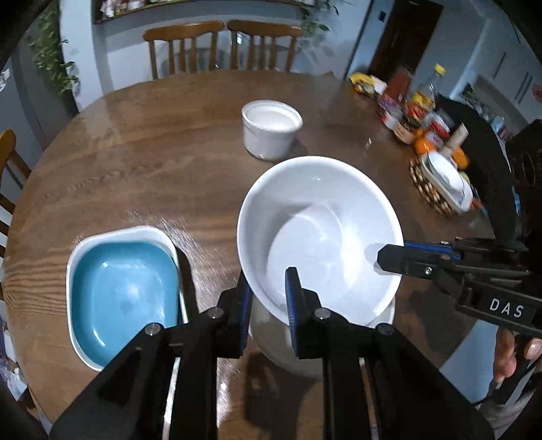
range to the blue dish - 6.4 inches
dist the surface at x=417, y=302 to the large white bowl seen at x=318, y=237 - 7.8 inches
